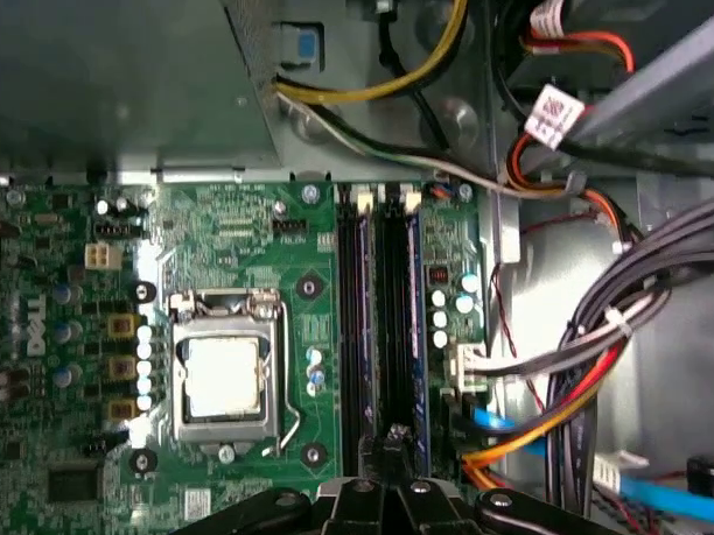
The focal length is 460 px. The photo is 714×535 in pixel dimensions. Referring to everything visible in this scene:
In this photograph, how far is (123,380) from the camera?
0.665ft

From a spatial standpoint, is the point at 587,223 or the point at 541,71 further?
the point at 587,223

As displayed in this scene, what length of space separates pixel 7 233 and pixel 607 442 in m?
0.30

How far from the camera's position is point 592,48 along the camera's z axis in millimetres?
158

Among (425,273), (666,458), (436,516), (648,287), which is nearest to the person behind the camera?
(436,516)

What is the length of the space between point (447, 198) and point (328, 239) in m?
0.06

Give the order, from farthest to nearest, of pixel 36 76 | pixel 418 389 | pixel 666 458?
pixel 666 458 > pixel 418 389 > pixel 36 76

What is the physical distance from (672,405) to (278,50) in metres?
0.27

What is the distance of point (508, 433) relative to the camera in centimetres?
16.9

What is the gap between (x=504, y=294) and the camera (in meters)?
0.23

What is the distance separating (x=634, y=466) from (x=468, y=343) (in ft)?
0.25

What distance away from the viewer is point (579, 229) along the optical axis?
23.8 centimetres

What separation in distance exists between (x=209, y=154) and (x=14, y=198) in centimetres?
9.2

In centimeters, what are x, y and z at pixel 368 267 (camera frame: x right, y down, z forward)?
(0.5, 0.0, 20.7)

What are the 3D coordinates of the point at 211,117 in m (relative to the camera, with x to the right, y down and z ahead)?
(-0.051, -0.053, 0.162)

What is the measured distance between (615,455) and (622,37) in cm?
16.5

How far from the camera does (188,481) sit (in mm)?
201

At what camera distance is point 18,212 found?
206mm

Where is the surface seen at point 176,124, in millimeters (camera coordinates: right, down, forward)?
(-65, -52, 167)

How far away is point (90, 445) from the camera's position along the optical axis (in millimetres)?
199

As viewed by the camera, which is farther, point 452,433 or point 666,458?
point 666,458

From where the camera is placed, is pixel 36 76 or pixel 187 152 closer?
pixel 36 76

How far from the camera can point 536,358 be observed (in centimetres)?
17.0
